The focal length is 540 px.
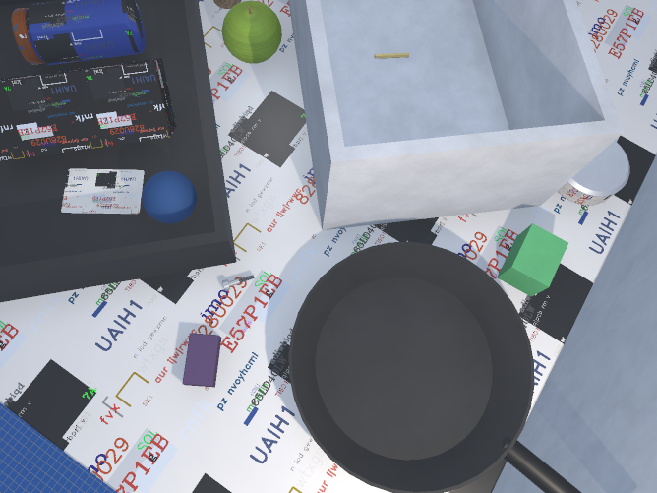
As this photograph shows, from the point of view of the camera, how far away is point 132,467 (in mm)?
522

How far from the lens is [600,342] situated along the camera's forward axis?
3.387 ft

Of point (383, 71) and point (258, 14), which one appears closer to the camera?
point (258, 14)

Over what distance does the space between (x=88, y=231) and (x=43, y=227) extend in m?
0.05

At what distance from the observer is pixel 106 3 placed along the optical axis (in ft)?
1.98

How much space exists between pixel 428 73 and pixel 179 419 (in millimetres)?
499

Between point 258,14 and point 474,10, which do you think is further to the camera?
point 474,10

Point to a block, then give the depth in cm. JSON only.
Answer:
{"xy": [533, 260], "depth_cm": 56.4}

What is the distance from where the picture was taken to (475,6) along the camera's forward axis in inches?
28.02

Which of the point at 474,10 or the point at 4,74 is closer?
the point at 4,74

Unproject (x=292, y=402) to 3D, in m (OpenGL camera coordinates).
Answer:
(-0.036, -0.159, -0.549)

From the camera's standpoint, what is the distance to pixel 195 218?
1.969ft

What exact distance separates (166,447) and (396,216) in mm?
336

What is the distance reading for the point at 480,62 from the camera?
68.8 centimetres

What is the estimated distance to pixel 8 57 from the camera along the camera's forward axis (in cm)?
65.1

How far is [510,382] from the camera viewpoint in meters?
0.54

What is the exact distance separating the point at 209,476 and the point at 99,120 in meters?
0.38

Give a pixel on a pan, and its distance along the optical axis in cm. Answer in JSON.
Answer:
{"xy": [420, 375], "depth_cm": 56.1}

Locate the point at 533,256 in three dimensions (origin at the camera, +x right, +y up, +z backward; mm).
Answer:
(215, -10, -565)

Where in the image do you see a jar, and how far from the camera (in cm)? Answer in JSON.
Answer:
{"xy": [79, 30], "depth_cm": 59.9}
